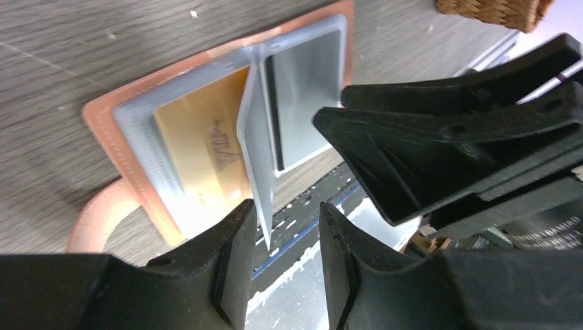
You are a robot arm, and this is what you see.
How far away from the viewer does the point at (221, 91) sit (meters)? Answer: 0.144 meters
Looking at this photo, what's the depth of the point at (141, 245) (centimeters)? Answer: 17.2 centimeters
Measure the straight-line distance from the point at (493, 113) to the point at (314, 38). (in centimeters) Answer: 9.9 centimeters
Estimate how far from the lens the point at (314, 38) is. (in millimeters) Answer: 169 millimeters
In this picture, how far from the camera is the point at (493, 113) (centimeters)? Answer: 12.4 centimeters
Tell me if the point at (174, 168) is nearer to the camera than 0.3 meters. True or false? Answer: True
